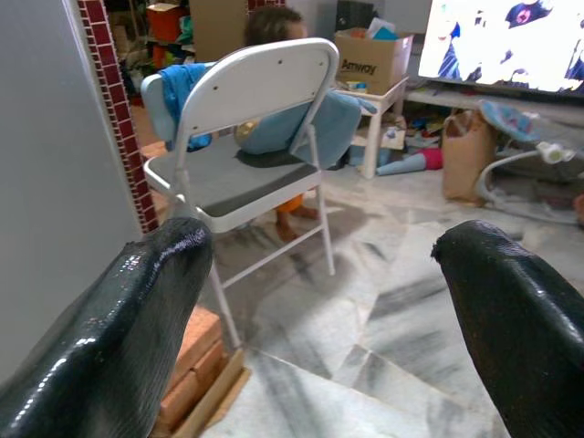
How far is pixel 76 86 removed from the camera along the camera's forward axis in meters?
0.527

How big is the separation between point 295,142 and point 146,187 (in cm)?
49.8

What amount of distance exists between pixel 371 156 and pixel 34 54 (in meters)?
1.482

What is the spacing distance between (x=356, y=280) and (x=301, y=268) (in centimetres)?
18.9

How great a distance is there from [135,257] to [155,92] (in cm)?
101.7

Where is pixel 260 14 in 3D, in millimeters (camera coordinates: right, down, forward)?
(-90, -573, 1056)

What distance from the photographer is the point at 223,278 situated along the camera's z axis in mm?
1232

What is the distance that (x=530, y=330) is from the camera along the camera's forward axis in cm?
6.5

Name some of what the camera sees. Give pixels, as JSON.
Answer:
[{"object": "lit screen", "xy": [505, 41]}]

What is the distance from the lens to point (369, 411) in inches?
34.00

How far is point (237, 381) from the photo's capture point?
92.3cm

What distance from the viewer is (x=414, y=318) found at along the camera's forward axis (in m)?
1.086

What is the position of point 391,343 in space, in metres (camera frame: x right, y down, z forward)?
(0.273, 0.356, 1.017)

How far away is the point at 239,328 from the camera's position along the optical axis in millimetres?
1059

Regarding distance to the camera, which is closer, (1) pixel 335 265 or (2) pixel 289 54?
(2) pixel 289 54

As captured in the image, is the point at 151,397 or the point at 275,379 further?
the point at 275,379

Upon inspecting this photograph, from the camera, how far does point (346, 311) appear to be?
3.641ft

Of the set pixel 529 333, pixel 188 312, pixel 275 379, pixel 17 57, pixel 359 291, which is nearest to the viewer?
pixel 529 333
